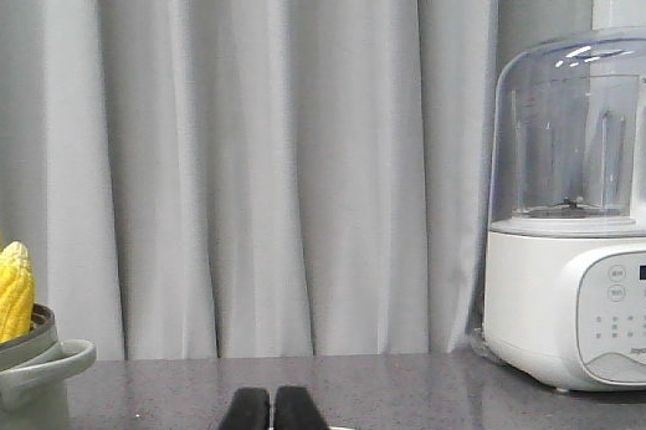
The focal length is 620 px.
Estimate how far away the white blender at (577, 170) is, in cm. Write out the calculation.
Real span ≈ 36.0 cm
Endpoints: (577, 35), (577, 389)
Span in the image = 389 - 35 = 354 px
Depth = focal length * real span / span in the image = 620 * 36.0 / 354 = 63.1 cm
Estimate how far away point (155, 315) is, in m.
0.832
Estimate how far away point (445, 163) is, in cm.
80.6
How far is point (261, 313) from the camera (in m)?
0.828
